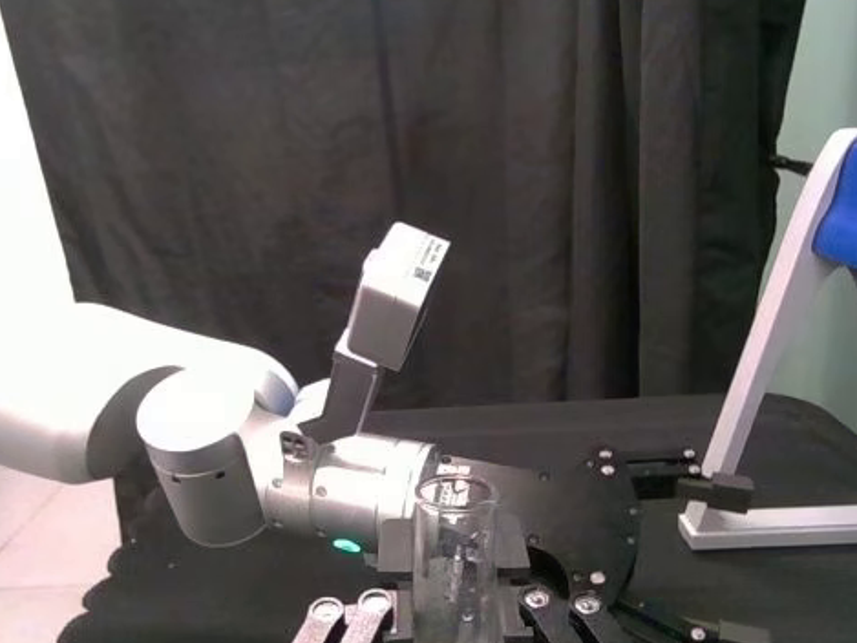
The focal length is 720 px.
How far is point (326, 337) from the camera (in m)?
1.241
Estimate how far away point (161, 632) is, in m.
0.440
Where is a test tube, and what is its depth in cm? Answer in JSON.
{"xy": [455, 569], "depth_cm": 14.6}
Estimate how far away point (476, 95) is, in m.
1.107
